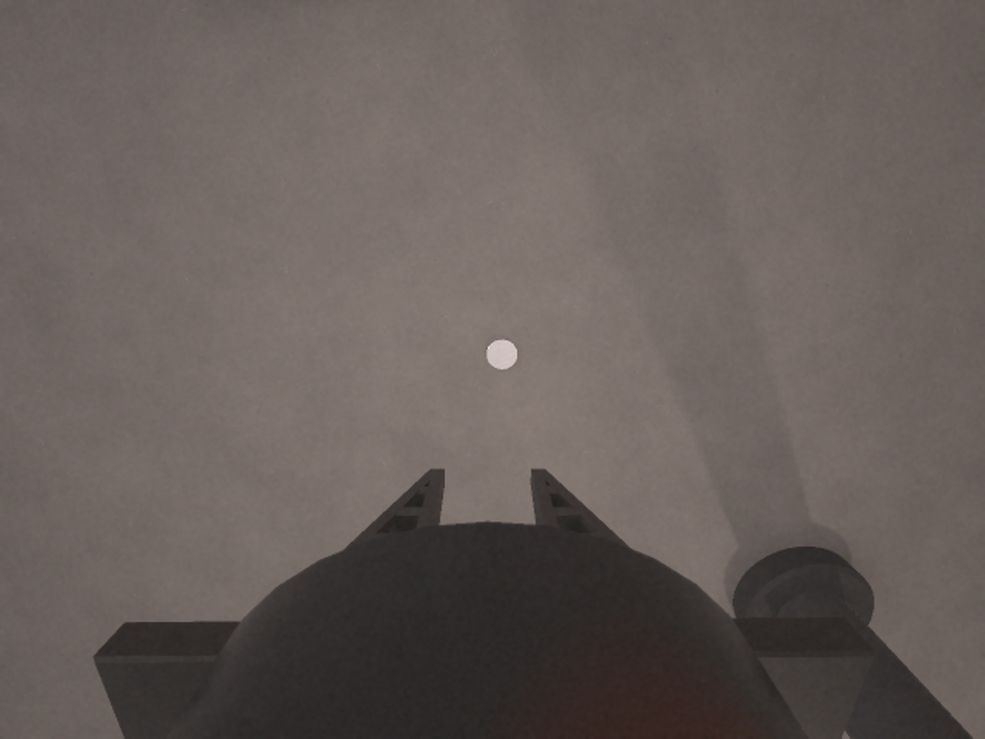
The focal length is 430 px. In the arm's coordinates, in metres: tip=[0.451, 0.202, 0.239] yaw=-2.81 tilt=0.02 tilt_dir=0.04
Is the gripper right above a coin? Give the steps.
Coin: pixel (502, 354)
Where the gripper would land: (492, 338)
Offset right in the image: about 0.006 m
Offset up in the image: about -0.010 m
Image right, in the arm's axes = (cos(yaw), sin(yaw)) = (cos(-2.81), sin(-2.81)) = (-0.946, -0.326)
Image up, in the arm's axes = (-sin(yaw), cos(yaw)) = (0.326, -0.946)
Move = offset right * image right + offset up * image up = 0.006 * (-0.946, -0.326) + (-0.010) * (0.326, -0.946) = (-0.009, 0.008) m
Goal = tip + move = (0.451, 0.202) + (-0.009, 0.008) = (0.442, 0.210) m
Length of the move = sqrt((-0.009)^2 + 0.008^2) = 0.012 m
Lined up (within 0.02 m)? 0.012 < 0.02, so yes
